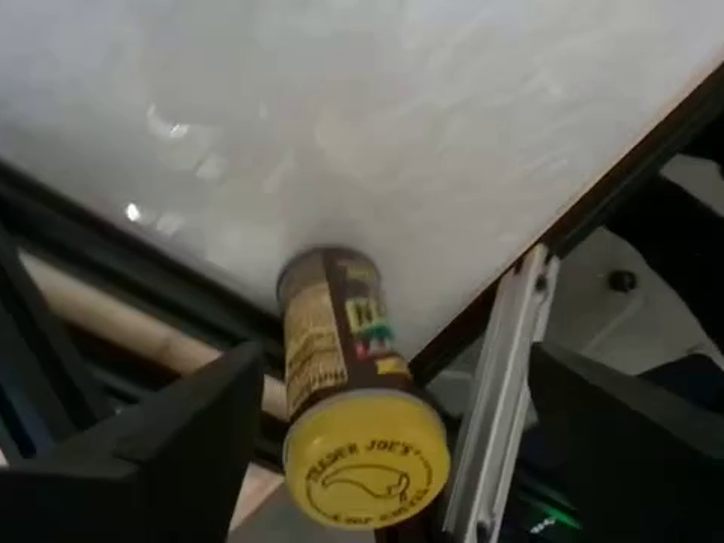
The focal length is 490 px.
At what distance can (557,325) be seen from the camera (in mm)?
1324

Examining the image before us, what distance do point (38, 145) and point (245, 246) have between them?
88mm

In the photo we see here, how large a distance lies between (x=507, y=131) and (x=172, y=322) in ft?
0.555

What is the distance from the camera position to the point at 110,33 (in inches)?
6.63

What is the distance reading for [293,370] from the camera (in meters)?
0.171

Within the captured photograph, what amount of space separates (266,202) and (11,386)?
11.6 cm

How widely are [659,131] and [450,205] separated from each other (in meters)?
0.103

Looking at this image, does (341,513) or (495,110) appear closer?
(341,513)

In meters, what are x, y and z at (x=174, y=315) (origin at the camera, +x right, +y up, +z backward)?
(-0.083, -0.020, -0.213)

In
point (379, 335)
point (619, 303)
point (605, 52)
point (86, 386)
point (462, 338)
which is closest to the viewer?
point (86, 386)

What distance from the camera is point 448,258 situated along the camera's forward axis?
0.798 ft

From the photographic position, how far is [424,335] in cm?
26.7

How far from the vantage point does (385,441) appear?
0.451 ft

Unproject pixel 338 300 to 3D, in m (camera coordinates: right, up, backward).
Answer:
(-0.009, -0.011, -0.188)

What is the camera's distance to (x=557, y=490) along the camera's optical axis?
13.86 inches

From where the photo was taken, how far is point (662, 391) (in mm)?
81

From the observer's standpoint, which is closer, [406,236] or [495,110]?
[495,110]
